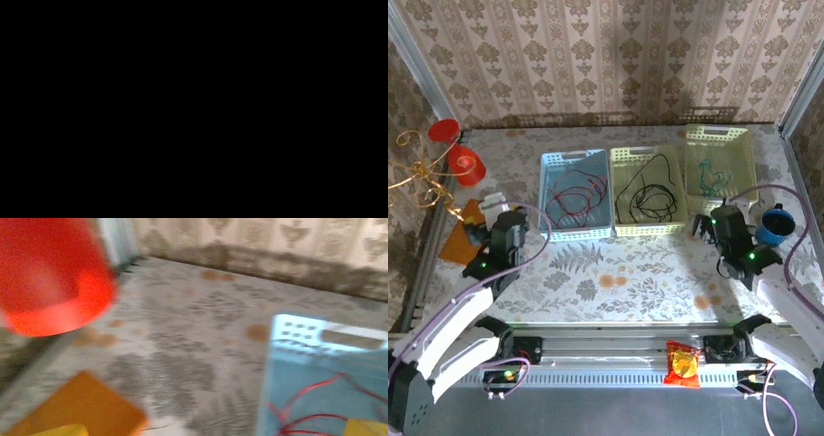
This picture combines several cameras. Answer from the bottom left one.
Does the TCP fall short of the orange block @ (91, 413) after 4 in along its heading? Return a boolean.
True
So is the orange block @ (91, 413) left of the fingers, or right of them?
Left.
